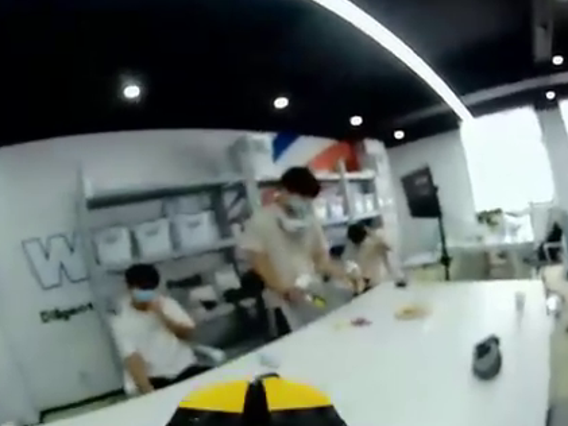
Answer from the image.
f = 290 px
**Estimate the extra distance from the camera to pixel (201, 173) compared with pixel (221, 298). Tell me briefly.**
0.67 m, approximately.

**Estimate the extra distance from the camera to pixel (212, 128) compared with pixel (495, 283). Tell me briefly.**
1.93 m, approximately.

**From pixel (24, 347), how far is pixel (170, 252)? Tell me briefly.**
About 1.68 m, straight-line.

